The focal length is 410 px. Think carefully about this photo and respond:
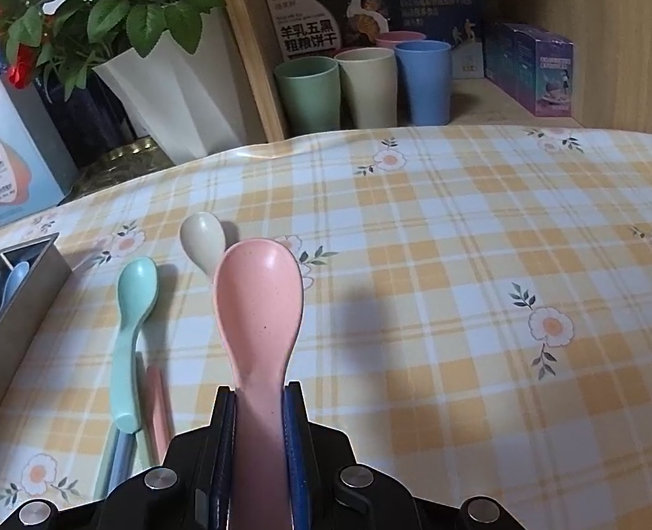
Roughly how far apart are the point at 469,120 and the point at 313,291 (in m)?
0.37

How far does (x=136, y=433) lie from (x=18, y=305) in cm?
16.8

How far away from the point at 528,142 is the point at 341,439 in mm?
409

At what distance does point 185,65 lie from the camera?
36.1cm

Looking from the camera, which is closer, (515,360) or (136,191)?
(515,360)

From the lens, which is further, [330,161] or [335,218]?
[330,161]

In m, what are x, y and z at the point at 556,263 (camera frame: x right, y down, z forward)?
(0.164, -0.005, 0.255)

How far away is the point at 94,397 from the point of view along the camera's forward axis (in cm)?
22.2

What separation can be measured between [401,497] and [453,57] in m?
0.71

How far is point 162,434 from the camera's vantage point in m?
0.19

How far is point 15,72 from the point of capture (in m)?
0.32

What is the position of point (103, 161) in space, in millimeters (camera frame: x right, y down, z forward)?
(-384, -193, 627)

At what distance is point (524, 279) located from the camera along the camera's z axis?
24.8cm

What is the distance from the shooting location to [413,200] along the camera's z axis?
1.088 feet

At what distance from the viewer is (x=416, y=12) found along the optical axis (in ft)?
1.84

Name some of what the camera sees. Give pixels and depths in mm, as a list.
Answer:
- pink spoon (257, 314): 153 mm
- cream spoon (201, 241): 308 mm
- green spoon (133, 314): 261 mm

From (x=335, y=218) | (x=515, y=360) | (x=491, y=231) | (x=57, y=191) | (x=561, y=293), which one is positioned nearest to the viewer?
(x=515, y=360)

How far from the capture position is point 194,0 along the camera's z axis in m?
0.28
